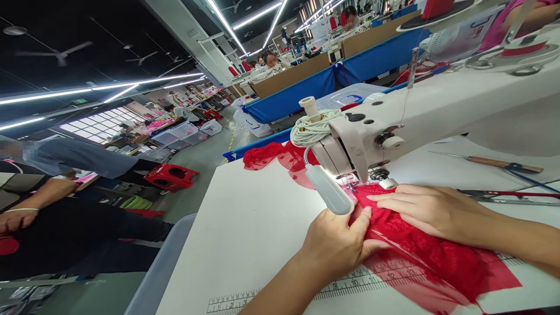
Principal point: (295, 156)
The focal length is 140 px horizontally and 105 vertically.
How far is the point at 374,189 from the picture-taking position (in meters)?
0.277

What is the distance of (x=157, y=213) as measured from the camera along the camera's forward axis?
6.420ft

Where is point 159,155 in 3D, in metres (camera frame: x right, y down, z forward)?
(-3.822, -0.046, 3.918)

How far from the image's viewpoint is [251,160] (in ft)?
1.744

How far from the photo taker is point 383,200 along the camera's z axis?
230 mm

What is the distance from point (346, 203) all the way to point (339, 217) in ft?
0.347

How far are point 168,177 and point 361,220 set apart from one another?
100.06 inches

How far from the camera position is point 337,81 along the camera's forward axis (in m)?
1.524

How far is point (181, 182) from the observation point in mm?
2009

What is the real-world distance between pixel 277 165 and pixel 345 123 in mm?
354

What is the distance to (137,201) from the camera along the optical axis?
212.8 centimetres

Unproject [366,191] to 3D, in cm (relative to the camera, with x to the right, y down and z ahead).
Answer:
(14.4, 9.5, 28.4)

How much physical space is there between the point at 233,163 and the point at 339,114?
1.789 feet

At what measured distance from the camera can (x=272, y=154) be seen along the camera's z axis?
1.679 ft

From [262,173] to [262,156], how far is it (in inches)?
3.85

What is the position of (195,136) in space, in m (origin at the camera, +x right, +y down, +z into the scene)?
(-2.530, -0.673, 3.533)

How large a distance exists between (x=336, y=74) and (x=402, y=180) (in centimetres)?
165.3

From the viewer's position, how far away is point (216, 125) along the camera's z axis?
11.954ft
